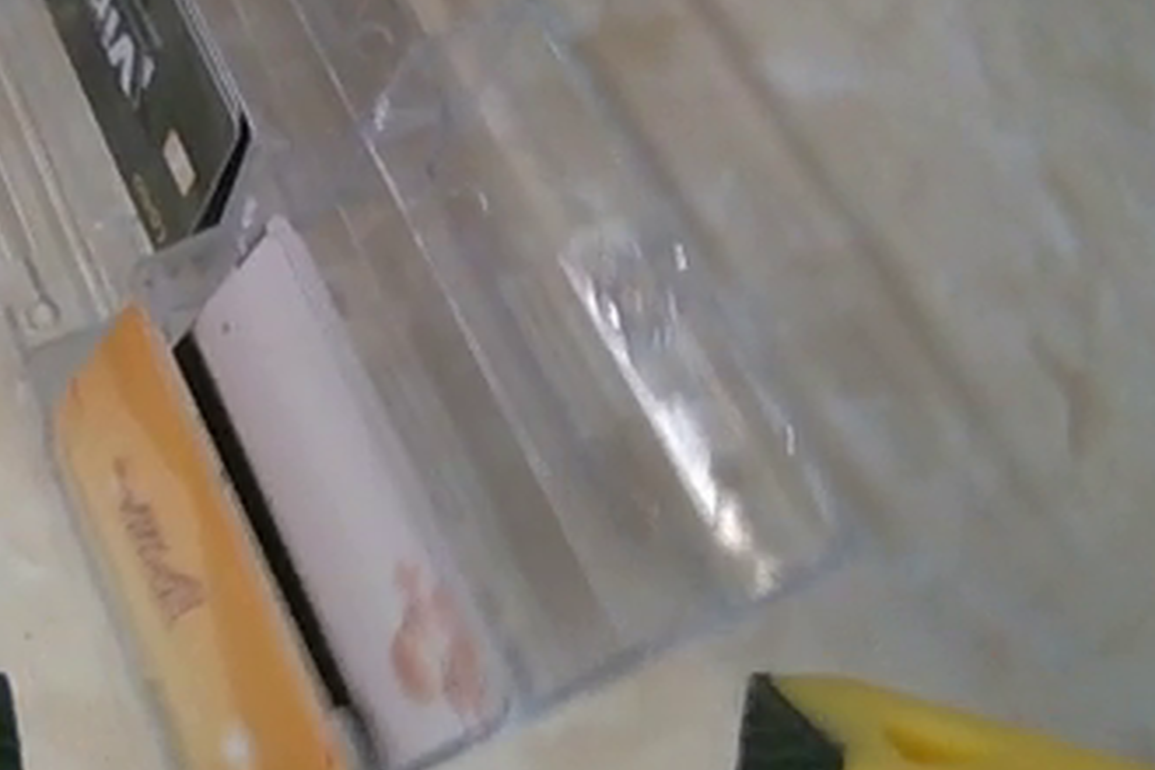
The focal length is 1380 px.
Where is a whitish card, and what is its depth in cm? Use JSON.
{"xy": [348, 509], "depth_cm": 22.1}
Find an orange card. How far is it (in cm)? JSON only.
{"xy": [187, 586], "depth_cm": 24.3}
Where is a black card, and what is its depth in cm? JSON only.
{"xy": [131, 54], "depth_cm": 26.4}
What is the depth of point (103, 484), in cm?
26.3
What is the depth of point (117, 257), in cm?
30.4
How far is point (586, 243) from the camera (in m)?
0.318
